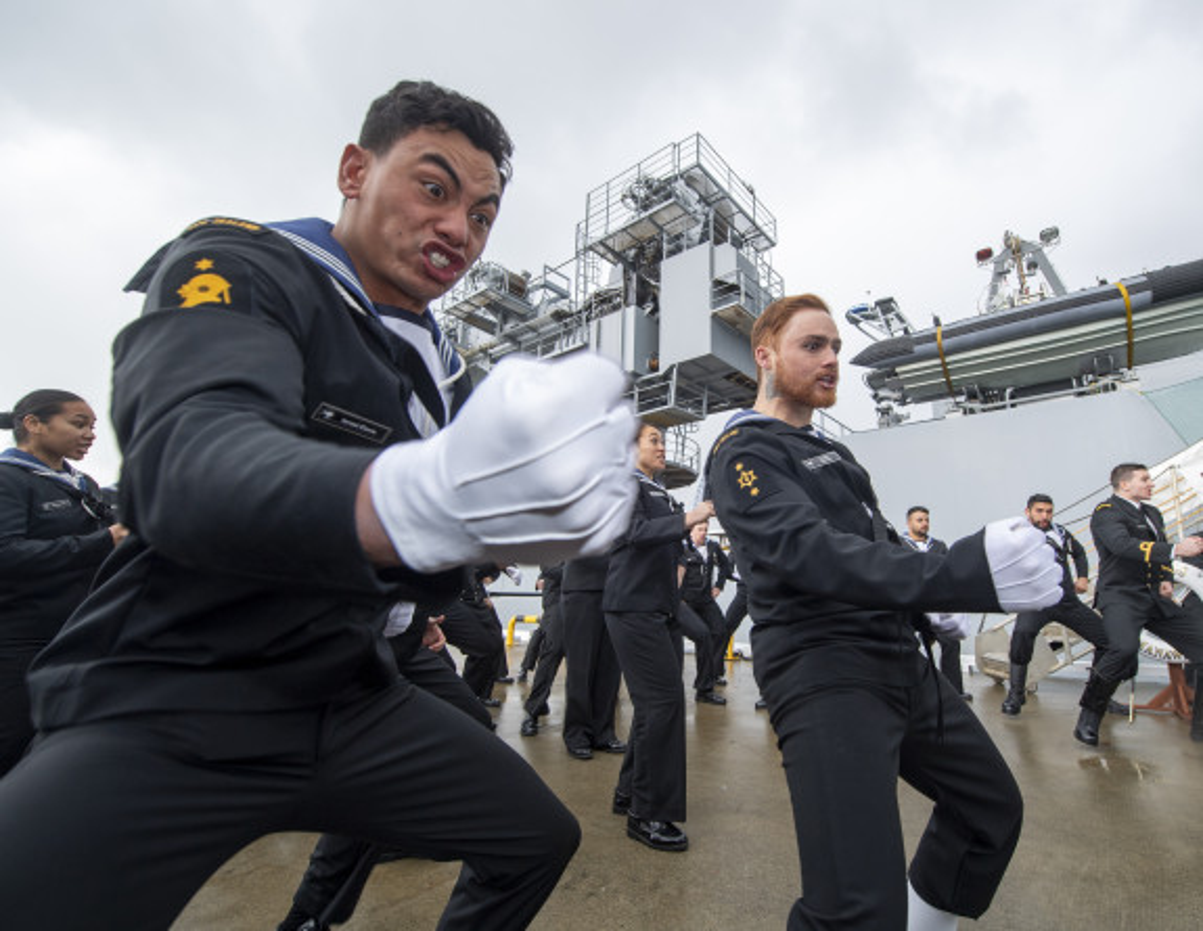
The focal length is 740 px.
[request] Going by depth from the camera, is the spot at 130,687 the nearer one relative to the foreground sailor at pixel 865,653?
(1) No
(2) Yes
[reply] 2
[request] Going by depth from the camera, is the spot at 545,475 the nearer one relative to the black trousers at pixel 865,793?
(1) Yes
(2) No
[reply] 1
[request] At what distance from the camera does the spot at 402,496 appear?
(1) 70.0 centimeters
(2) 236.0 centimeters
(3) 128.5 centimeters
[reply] 1
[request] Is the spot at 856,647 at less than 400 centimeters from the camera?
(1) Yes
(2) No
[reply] 1
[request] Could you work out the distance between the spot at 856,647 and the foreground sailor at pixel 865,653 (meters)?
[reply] 0.024 meters
